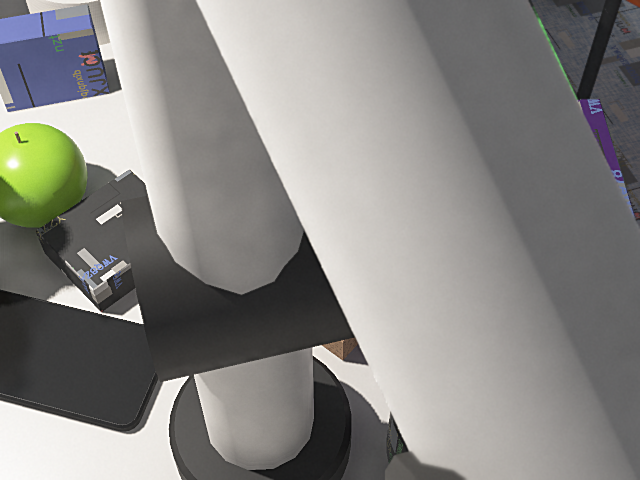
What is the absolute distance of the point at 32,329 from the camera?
0.635 metres

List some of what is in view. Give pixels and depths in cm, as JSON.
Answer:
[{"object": "box", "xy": [50, 58], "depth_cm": 73.5}]

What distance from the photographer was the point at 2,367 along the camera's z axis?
61.7 cm

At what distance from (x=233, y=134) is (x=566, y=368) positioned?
0.177 metres

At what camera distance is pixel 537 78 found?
18.1 centimetres

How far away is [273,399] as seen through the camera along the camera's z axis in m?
0.477

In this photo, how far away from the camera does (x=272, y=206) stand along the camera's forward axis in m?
0.357

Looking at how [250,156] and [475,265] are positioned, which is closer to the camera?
[475,265]

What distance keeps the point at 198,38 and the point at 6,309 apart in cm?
41.9

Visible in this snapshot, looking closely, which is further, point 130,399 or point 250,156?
point 130,399

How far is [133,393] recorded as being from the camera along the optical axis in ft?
1.986

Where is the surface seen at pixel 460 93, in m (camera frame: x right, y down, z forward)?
(0.027, -0.028, 0.173)

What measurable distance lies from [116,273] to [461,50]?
0.495 m

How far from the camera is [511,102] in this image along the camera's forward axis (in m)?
0.176

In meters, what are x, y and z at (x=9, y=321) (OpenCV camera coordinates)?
(-0.216, 0.057, 0.638)

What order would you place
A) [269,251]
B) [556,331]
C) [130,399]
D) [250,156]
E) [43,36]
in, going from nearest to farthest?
1. [556,331]
2. [250,156]
3. [269,251]
4. [130,399]
5. [43,36]

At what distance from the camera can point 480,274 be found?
17.3 cm

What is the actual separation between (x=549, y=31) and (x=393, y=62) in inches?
85.80
